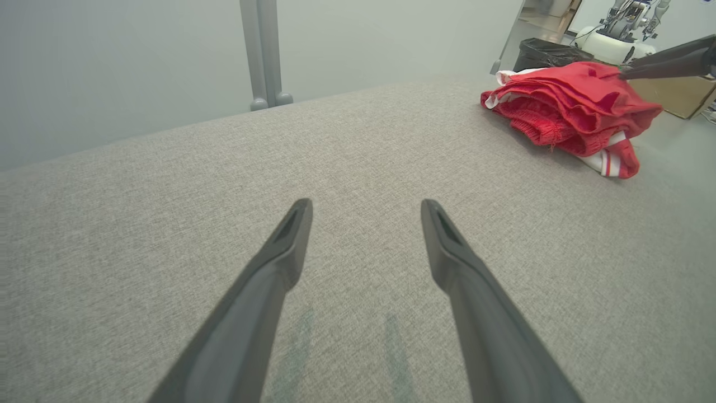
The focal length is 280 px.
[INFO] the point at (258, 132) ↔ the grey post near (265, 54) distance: 0.373 m
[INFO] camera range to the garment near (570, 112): 0.285 m
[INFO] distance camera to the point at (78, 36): 0.382 m
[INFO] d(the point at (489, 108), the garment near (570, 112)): 0.102 m
